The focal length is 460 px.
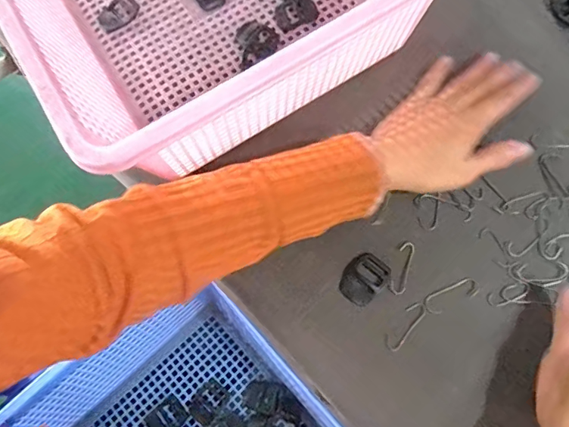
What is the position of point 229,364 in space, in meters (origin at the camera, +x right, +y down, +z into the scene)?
(-0.055, 0.153, 0.466)

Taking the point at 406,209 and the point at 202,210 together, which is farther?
the point at 406,209

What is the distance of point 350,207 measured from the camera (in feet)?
1.10

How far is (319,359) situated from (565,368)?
0.551 ft

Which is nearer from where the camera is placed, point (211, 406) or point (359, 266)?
point (359, 266)

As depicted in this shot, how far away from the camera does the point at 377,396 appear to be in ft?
1.13

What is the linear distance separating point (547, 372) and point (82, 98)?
0.37 meters

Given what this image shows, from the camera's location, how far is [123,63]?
43.9 cm

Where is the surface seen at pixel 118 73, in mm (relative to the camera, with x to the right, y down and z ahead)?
(-157, -133, 435)

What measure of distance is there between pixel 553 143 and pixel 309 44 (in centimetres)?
24.4

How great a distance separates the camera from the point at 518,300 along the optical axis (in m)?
0.35

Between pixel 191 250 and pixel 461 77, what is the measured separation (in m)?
0.27

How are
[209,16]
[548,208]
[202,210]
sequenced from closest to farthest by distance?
[202,210] < [548,208] < [209,16]

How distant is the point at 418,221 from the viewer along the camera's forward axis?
1.223 feet

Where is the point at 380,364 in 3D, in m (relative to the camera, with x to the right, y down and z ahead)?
(0.073, 0.115, 0.348)

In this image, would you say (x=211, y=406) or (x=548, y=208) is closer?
(x=548, y=208)

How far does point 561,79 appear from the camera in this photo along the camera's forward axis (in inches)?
15.91

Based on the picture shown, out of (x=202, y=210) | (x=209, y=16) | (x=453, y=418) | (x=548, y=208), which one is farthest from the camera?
(x=209, y=16)

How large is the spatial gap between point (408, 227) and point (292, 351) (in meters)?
0.14

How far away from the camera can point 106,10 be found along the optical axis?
456 mm

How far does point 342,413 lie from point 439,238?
0.509 ft

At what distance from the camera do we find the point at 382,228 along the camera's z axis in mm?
371

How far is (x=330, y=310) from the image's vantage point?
361 millimetres
